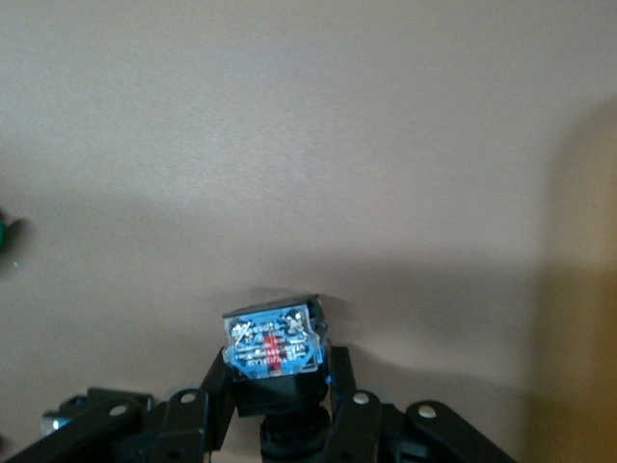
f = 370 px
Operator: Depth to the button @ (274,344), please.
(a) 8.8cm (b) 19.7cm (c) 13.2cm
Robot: c
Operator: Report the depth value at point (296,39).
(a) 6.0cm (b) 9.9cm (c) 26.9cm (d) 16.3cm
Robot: d
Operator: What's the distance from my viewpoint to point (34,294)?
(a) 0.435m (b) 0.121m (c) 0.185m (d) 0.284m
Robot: c
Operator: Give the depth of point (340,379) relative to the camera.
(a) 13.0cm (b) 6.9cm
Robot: a
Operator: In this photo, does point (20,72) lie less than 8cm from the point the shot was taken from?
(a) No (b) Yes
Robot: a
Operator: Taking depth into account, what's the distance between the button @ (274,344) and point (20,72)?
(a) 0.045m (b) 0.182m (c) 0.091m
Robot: b
